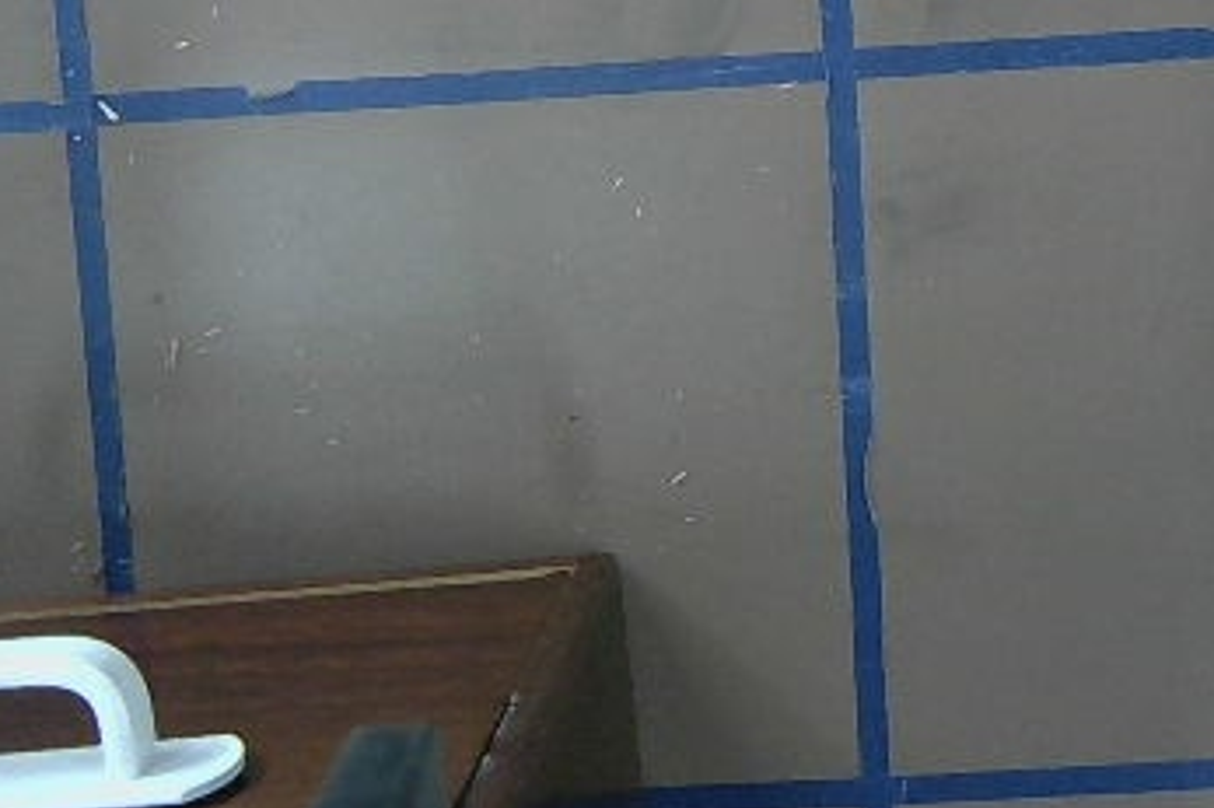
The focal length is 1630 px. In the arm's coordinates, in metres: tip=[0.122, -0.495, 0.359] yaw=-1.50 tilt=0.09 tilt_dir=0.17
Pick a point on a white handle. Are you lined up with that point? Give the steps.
White handle: at (134, 767)
Spot straight below the gripper: (864, 337)
Gap right in the image ≈ -0.186 m
Gap up in the image ≈ -0.089 m
Image right, in the arm's axes = (cos(yaw), sin(yaw)) = (cos(-1.50), sin(-1.50)) = (0.071, -0.997)
Image up, in the arm's axes = (-sin(yaw), cos(yaw)) = (0.997, 0.071)
Move = gap right · image right + gap up · image up = -0.186 · (0.071, -0.997) + (-0.089) · (0.997, 0.071) = (-0.102, 0.179) m
Target = tip + move = (0.122, -0.495) + (-0.102, 0.179) = (0.020, -0.316) m
Distance to move = √((-0.102)² + 0.179²) = 0.206 m
Lined up (within 0.02 m)? 0.206 ≥ 0.02, so no
